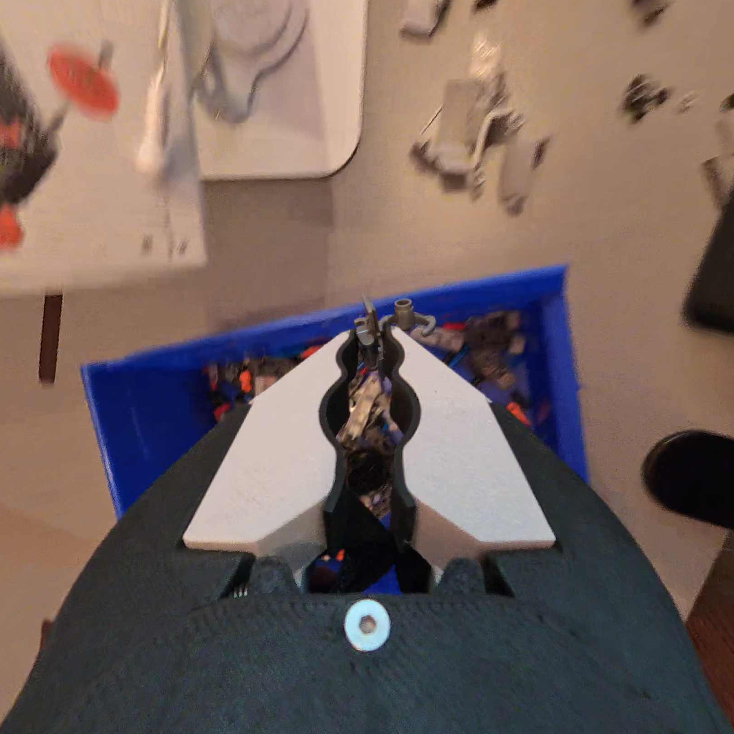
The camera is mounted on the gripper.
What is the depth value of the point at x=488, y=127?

About 24.7 cm.

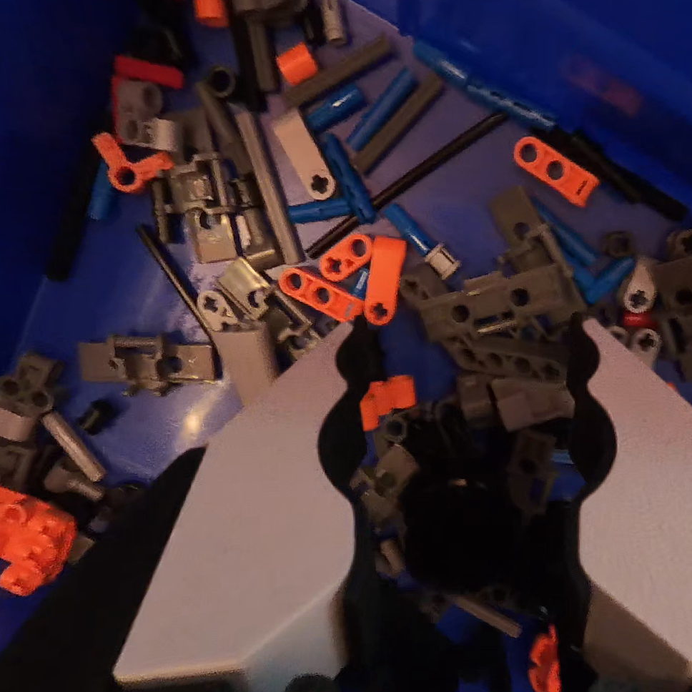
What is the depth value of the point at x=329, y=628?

About 6.9 cm.

